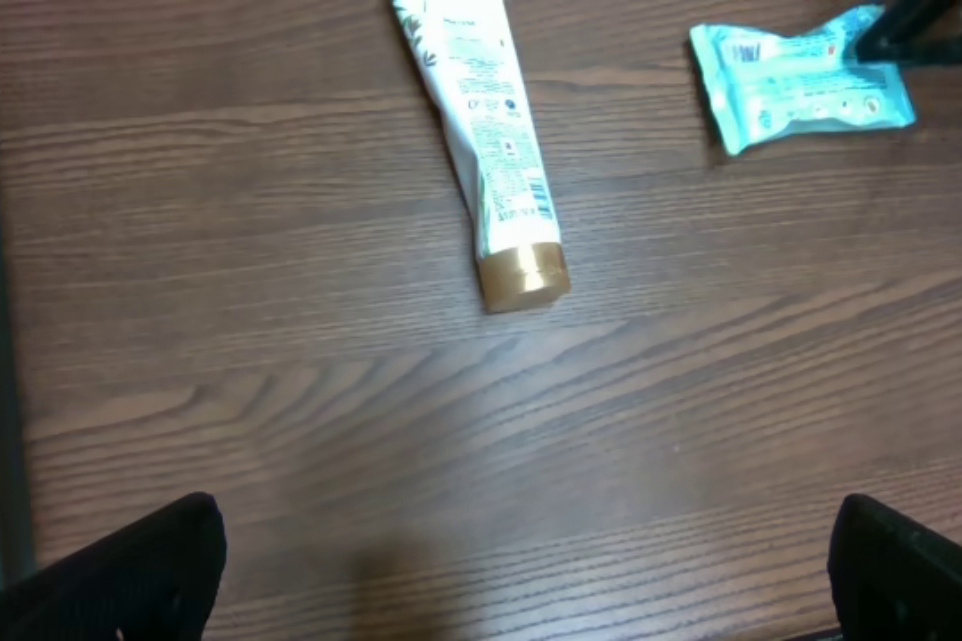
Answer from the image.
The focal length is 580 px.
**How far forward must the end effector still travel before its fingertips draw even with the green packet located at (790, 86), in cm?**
31.5 centimeters

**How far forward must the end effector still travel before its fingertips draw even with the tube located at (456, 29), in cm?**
30.1 centimeters

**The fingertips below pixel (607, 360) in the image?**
yes

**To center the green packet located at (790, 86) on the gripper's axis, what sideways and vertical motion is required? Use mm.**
right 169 millimeters, up 47 millimeters

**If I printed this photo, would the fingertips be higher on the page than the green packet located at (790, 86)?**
no

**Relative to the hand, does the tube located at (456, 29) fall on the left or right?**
left

